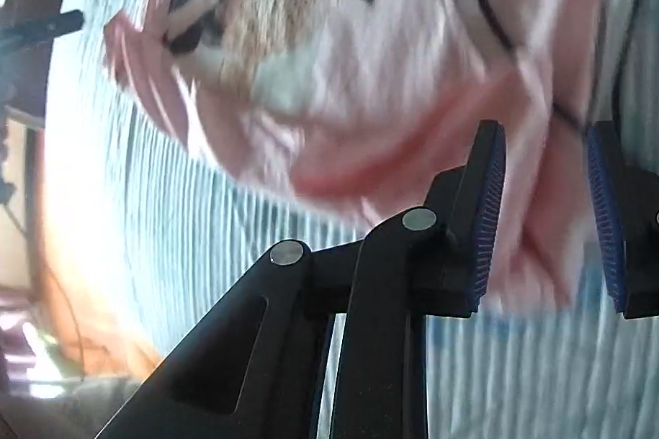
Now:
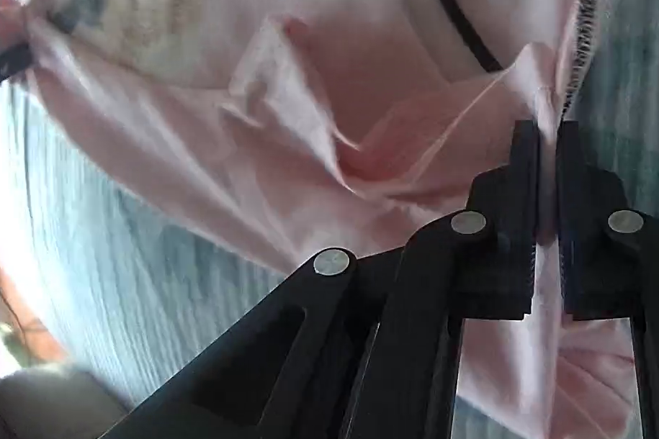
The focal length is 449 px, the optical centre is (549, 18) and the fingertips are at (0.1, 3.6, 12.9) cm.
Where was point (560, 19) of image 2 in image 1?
[563, 28]
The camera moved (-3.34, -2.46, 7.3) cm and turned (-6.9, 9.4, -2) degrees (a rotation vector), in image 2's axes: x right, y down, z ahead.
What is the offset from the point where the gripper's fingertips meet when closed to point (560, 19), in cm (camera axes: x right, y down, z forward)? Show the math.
Match in image 1: (563, 28)
Lens distortion: small
Without the rotation = (563, 28) rotated by (6.9, -9.4, 2) degrees = (489, -27)
Shift in x = 489 − 560 = -71 px
Pixels from centre = 489 − 549 = -60 px
Depth = (focal length × move right − pixels from centre × move ahead) / shift = (449 × (-3.34) − (-60) × 7.3) / (-71) = (-1499.66 − (-438)) / (-71) = -1061.66 / (-71) = 15.0 cm
Right of the camera = (x − centre x) × depth / focal length = (560 − 549) × 15.0 / 449 = 0.4 cm
Down from the camera = (y − centre y) × depth / focal length = (19 − 18) × 15.0 / 449 = 0.0 cm
Offset = (right, down, depth) − fingertips = (0.4, 0.0, 15.0) − (0.1, 3.6, 12.9) = (0.3, -3.6, 2.1) cm
Between the fingers? no
